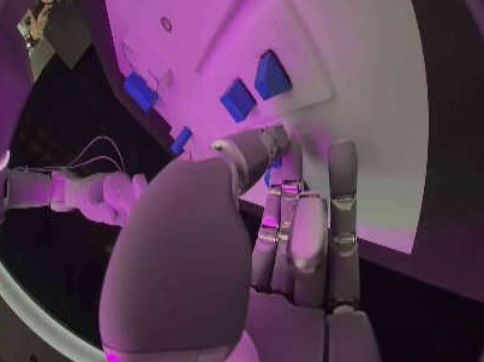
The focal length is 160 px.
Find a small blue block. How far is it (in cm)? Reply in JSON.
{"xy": [272, 79], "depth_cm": 8.2}
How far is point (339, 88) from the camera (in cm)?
7.5
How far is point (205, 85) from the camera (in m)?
0.151
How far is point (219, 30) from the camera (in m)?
0.088
